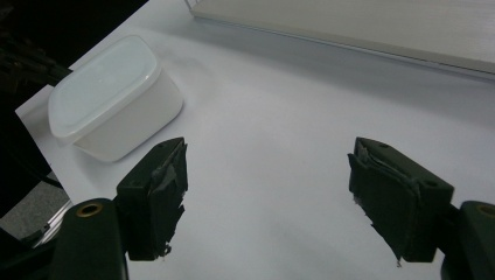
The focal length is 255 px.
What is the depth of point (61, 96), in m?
0.270
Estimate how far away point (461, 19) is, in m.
0.216
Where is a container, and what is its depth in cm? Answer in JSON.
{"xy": [111, 97], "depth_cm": 23.5}
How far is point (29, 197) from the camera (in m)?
1.223
